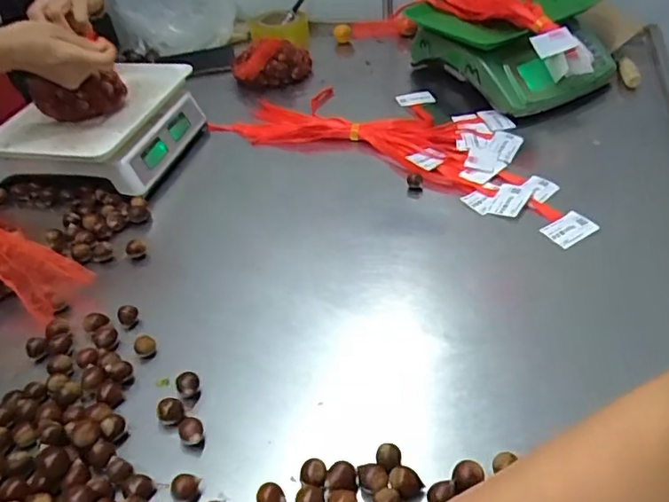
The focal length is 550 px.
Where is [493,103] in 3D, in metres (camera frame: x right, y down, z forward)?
(0.248, -0.230, 0.863)

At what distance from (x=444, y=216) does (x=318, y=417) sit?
0.31 meters

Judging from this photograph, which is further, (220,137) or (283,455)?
(220,137)

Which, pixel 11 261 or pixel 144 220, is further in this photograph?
pixel 144 220

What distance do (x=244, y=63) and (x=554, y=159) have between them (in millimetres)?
523

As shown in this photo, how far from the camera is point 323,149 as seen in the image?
83.8cm

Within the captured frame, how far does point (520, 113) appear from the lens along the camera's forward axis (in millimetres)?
845

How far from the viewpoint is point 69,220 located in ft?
2.34

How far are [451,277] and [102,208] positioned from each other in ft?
1.49

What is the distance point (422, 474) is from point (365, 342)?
0.467 feet

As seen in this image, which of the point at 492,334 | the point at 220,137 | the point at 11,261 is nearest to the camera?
the point at 492,334

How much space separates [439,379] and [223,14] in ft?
3.16

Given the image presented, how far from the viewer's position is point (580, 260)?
63.4 centimetres

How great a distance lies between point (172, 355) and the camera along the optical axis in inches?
22.05

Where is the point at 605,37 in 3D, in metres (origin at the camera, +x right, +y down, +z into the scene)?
(0.451, -0.355, 0.920)

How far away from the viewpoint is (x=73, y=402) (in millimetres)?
515

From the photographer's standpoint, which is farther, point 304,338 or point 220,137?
point 220,137

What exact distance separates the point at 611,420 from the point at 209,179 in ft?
2.07

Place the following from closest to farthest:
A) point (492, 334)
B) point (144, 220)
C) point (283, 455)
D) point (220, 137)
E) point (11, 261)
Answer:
1. point (283, 455)
2. point (492, 334)
3. point (11, 261)
4. point (144, 220)
5. point (220, 137)

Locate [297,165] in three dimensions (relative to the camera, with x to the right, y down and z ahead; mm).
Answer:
(-54, -127, 817)

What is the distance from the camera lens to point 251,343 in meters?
0.56

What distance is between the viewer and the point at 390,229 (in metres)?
0.68

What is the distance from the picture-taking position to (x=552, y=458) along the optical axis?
0.32 metres
